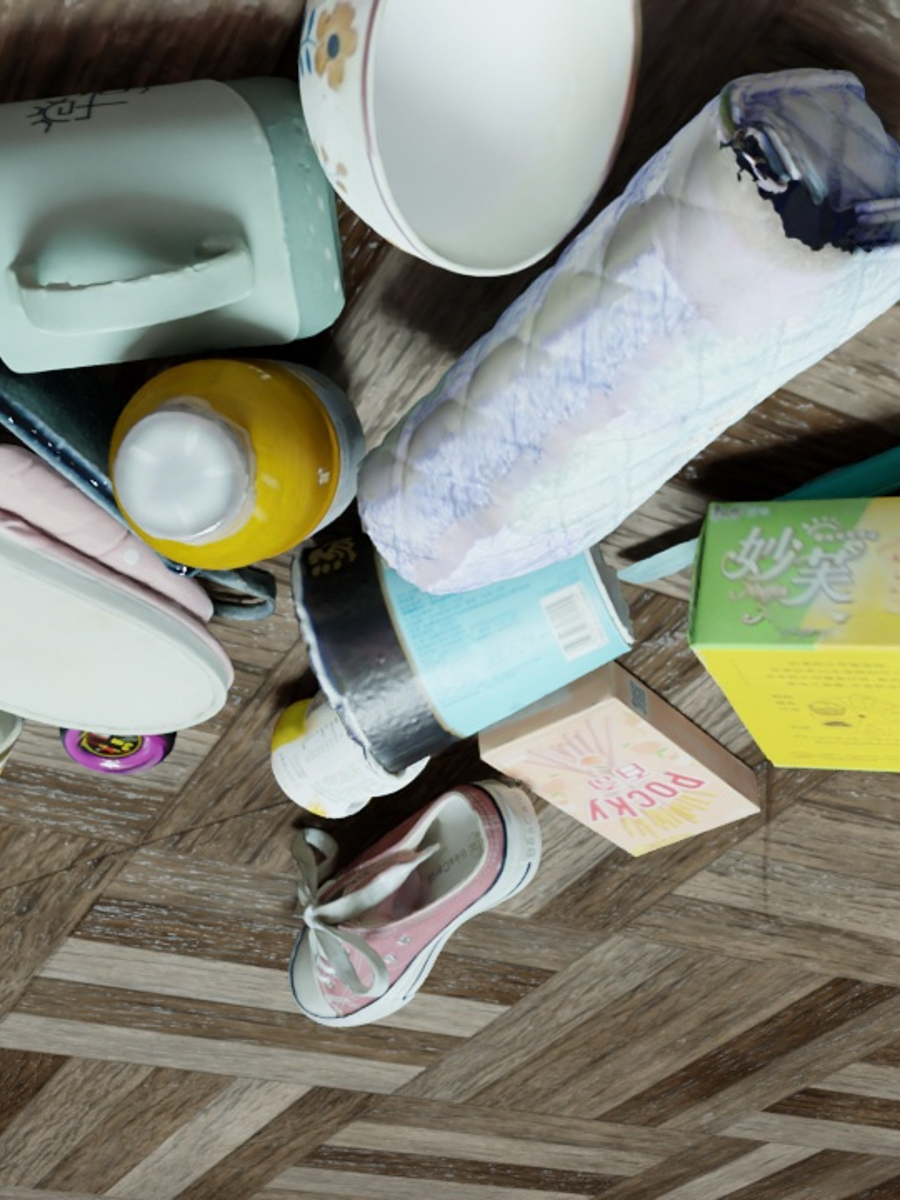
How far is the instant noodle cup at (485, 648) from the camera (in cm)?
64.9
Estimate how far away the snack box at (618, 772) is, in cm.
82.6
